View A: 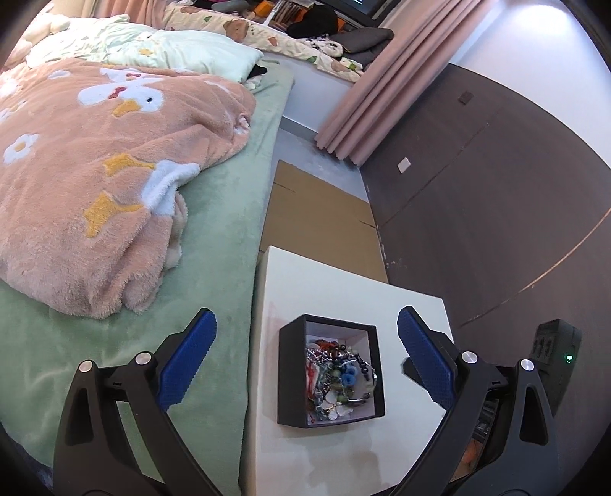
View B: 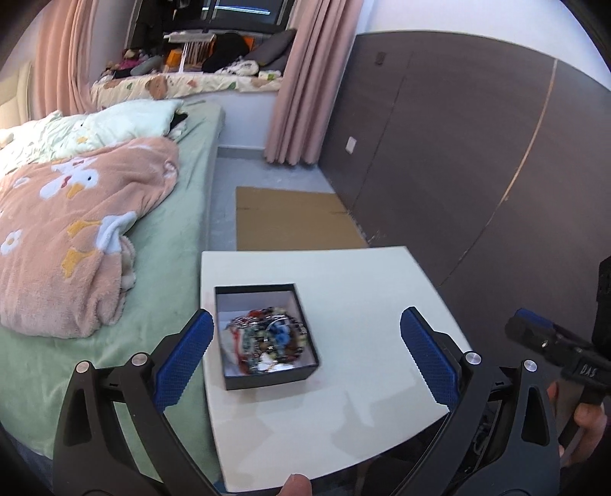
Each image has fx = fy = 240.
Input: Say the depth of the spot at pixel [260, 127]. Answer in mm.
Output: 1602
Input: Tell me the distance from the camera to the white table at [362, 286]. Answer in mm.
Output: 412
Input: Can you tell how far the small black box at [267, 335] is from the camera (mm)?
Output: 267
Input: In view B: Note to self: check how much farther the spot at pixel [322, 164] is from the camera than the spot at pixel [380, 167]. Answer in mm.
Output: 685
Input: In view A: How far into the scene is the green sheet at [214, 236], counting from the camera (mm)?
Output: 300
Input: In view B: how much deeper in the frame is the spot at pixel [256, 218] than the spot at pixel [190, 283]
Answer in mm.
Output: 883
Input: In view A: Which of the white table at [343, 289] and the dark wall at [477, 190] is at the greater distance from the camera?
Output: dark wall
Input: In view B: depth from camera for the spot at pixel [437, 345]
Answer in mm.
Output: 73
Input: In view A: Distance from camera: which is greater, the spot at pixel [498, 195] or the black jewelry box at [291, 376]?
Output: spot at pixel [498, 195]
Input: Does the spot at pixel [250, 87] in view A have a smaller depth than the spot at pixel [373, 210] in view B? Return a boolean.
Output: true
